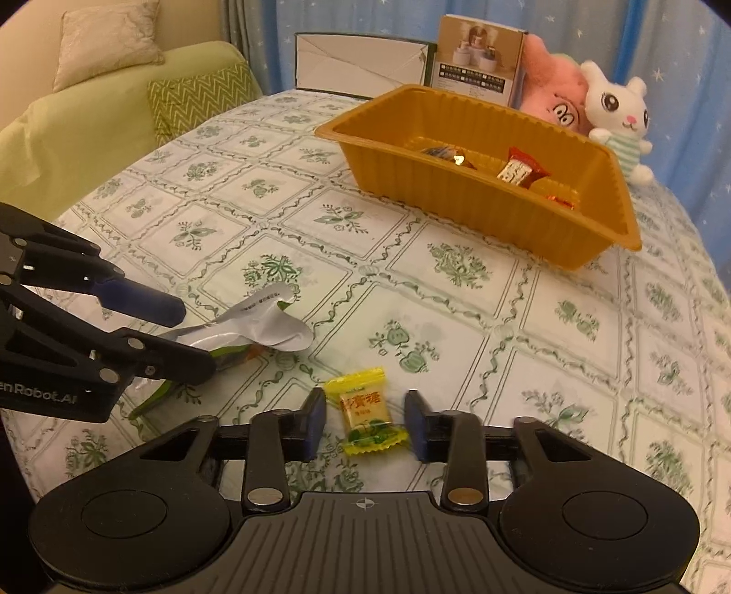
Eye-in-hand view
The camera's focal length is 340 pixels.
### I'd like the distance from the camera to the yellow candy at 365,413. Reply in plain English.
14.8 centimeters from the camera.

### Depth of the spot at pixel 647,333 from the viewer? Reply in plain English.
About 20.9 centimeters.

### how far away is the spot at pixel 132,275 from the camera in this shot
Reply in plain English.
Somewhere near 22.7 centimeters.

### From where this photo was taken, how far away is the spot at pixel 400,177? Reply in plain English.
26.4 centimeters.

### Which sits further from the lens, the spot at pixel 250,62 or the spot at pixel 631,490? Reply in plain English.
The spot at pixel 250,62, it's more distant.

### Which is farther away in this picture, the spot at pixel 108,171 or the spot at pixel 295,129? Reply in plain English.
The spot at pixel 108,171.

